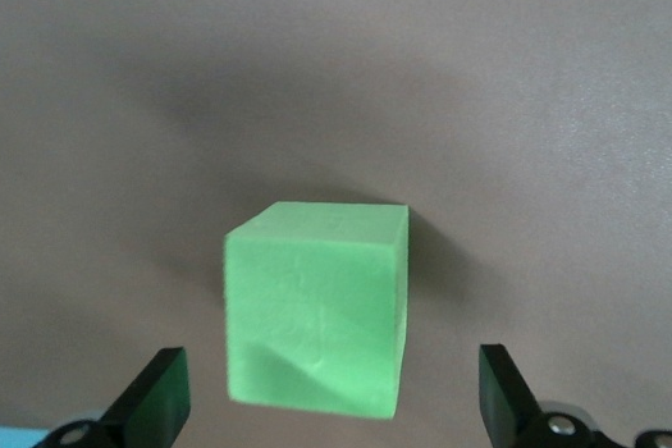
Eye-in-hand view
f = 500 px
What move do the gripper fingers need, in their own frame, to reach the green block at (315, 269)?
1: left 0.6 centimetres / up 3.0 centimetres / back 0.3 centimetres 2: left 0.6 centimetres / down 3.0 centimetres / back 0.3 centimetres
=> 1
